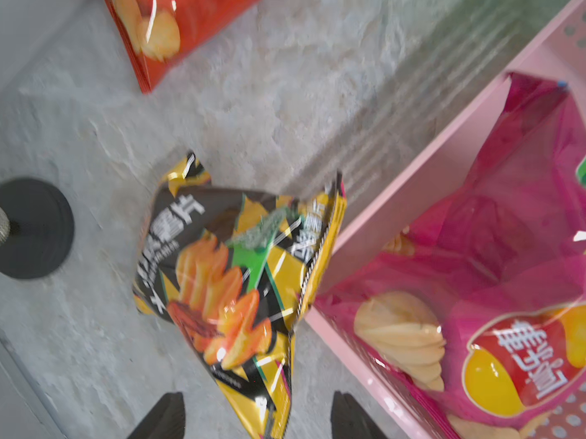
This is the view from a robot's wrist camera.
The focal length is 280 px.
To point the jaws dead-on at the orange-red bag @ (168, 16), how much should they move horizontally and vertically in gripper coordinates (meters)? You'd move 0.086 m left and 0.146 m up.
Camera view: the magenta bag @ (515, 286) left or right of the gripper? Going by the photo, right.
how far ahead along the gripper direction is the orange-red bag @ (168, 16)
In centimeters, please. 26.2 cm in the pointing direction.
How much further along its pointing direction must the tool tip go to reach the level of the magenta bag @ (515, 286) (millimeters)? 81 mm.
